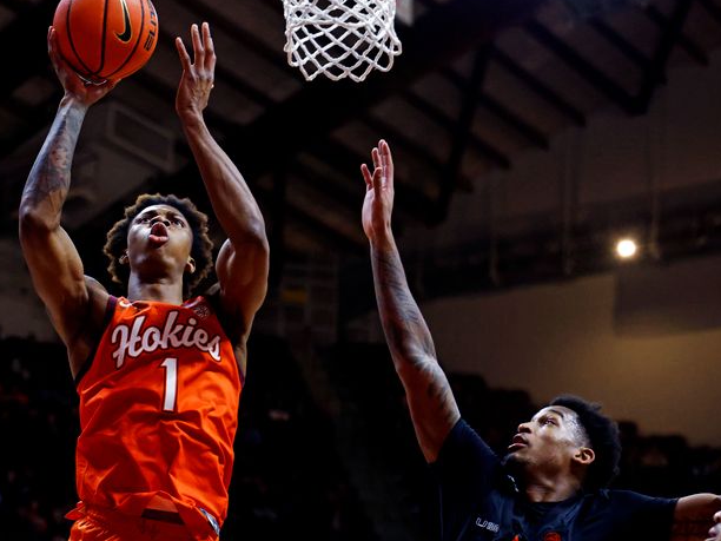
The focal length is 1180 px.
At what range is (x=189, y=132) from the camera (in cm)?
321

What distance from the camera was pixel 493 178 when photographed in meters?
16.2

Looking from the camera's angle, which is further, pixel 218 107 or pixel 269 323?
pixel 269 323

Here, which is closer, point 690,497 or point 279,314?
point 690,497

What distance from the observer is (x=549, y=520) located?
3.02 m

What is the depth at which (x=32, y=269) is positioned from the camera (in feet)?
10.1

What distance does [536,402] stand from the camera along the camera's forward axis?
14905 millimetres

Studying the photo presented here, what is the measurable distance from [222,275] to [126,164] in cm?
1076

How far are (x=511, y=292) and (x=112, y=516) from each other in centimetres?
1316

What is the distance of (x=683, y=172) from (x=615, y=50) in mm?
1688

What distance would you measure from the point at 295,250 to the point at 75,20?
1404cm

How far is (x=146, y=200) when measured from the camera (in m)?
3.68

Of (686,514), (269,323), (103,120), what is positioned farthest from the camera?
(269,323)

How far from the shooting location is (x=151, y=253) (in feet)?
10.9

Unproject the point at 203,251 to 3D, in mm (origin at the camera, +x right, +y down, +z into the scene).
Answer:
(-505, -61, 3780)

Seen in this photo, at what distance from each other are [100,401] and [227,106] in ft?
37.7

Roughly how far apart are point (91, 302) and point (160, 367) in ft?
1.03

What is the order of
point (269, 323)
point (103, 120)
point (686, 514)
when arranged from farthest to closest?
point (269, 323)
point (103, 120)
point (686, 514)

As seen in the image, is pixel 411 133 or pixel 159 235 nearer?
pixel 159 235

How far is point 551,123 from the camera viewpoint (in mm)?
15590

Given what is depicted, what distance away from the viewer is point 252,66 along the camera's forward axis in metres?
13.6

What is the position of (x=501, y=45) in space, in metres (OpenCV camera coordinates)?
(1.67, -2.67, 14.00)

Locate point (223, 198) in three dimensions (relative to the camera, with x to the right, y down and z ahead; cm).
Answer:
(-37, -19, 316)
